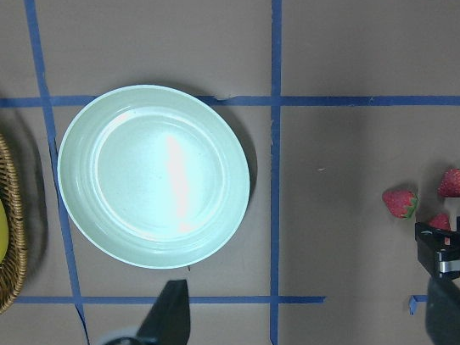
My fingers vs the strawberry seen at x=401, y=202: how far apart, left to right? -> Right: 11cm.
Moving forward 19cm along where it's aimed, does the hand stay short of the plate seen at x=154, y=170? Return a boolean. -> True
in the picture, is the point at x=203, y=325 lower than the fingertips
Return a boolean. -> True.
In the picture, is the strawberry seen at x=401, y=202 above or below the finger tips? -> Above.
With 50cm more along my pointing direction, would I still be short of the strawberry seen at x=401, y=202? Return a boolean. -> False
